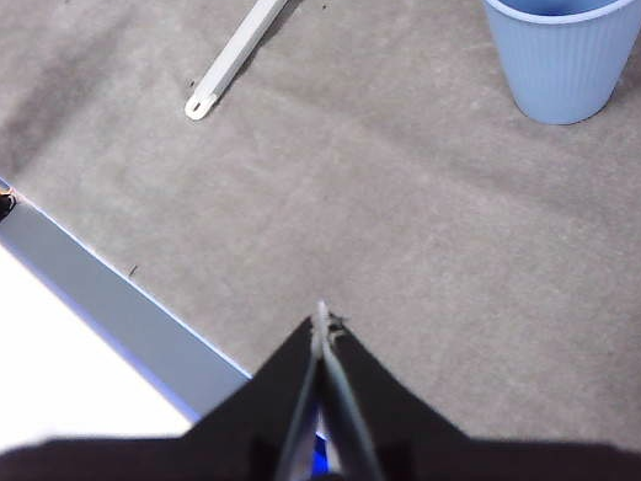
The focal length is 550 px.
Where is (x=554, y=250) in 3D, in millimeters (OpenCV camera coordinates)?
(129, 5, 306)

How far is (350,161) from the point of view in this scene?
0.370 meters

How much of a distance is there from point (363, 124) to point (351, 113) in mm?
14

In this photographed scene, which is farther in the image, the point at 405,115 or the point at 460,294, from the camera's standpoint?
the point at 405,115

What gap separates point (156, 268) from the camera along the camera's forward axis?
1.296 feet

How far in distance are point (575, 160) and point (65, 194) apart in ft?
1.234

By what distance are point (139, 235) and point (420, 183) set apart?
0.684 feet

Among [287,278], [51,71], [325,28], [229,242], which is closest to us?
[287,278]

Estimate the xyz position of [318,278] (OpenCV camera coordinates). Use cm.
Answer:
(-0.2, 2.4, 35.0)

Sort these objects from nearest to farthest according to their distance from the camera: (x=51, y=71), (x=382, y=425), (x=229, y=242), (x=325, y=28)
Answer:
(x=382, y=425), (x=229, y=242), (x=325, y=28), (x=51, y=71)

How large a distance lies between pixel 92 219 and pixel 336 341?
1.200 ft

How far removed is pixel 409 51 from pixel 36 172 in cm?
32.4

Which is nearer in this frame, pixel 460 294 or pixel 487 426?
pixel 487 426

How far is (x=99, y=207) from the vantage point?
434 mm

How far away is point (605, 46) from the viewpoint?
25.2 centimetres

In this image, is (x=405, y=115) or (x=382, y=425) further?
(x=405, y=115)

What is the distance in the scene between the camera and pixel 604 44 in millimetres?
251

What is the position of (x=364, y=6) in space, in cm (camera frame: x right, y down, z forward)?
(3.3, -17.5, 41.1)

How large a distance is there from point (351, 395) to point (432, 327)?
0.759 ft

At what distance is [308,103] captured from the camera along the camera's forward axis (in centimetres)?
39.9

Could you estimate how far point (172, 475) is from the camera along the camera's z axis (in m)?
0.054

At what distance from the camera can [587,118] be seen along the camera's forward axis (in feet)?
1.063

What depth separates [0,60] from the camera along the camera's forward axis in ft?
1.796
